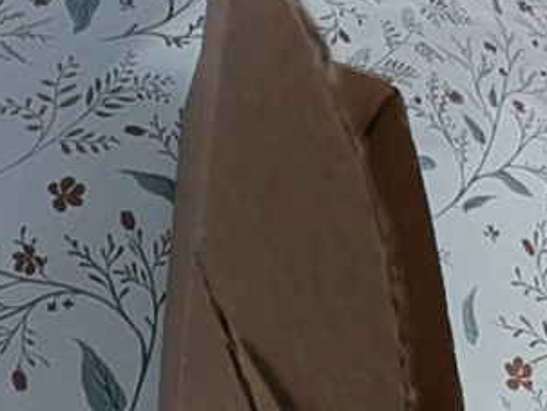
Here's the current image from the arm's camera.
Give the depth of the surface at (473, 171) relative to the camera.
a. 35 cm b. 67 cm c. 131 cm
a.
How far off is the surface at (518, 203) from whoever took this picture?
a. 69 cm b. 140 cm c. 34 cm d. 281 cm
c.
I'm wondering how far the surface at (473, 171) is from the surface at (9, 279).
a. 25 cm b. 46 cm
a.
Estimate the distance from the camera to the surface at (527, 247).
a. 114 cm b. 212 cm c. 33 cm d. 61 cm
c.
Depth reading at the surface at (75, 209)?
a. 84 cm b. 25 cm c. 153 cm d. 46 cm
b.
Please tell me the depth of the surface at (125, 67) as seen from the camera.
a. 119 cm b. 31 cm c. 60 cm
b.
I'm trying to figure out if the surface at (9, 279) or the surface at (115, 143) is closer to the camera. Which?
a. the surface at (115, 143) b. the surface at (9, 279)
b.
